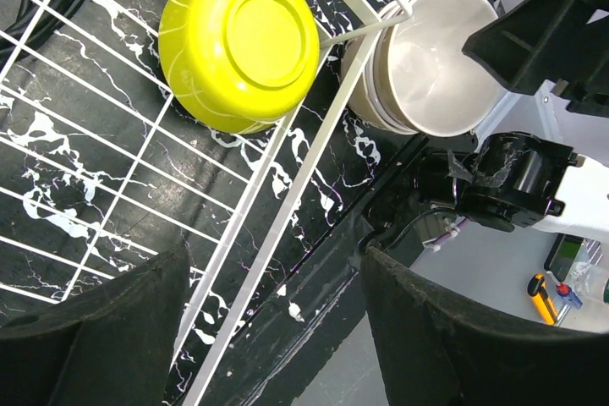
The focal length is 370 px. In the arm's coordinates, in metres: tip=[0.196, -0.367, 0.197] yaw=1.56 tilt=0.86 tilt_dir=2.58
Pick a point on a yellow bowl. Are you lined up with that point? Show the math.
Yellow bowl: pixel (237, 44)
Where the gripper would land if lowered vertically: (164, 195)
Error right in the picture: about 0.024 m
Error up in the picture: about 0.100 m
Picture right, in the arm's axes = (cos(yaw), sin(yaw)) = (cos(1.56), sin(1.56)) = (0.011, 1.000)
Picture up, in the arm's axes = (-sin(yaw), cos(yaw)) = (-1.000, 0.011)
Move = error right * picture right + error up * picture up = 0.024 * (0.011, 1.000) + 0.100 * (-1.000, 0.011) = (-0.100, 0.025) m
Target = tip + move = (0.196, -0.367) + (-0.100, 0.025) = (0.096, -0.342) m
Length of the move = sqrt((-0.100)^2 + 0.025^2) = 0.103 m
Lined up (within 0.02 m)? 0.103 >= 0.02, so no
